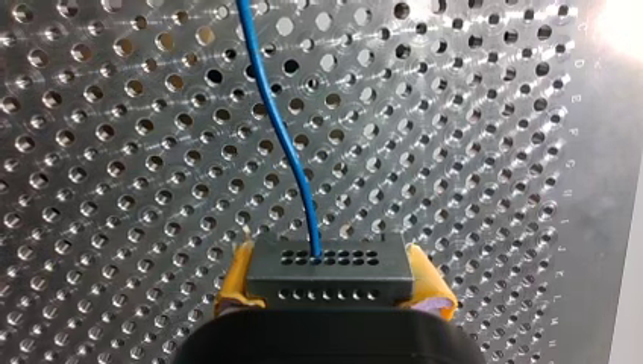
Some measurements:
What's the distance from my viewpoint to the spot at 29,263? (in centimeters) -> approx. 25.8 cm
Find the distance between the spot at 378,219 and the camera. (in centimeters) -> approx. 27.9 cm
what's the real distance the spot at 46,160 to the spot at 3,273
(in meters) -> approx. 0.074 m
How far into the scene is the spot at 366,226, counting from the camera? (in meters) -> approx. 0.279 m
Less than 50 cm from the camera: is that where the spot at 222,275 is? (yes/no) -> yes
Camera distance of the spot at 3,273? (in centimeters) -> approx. 25.8 cm
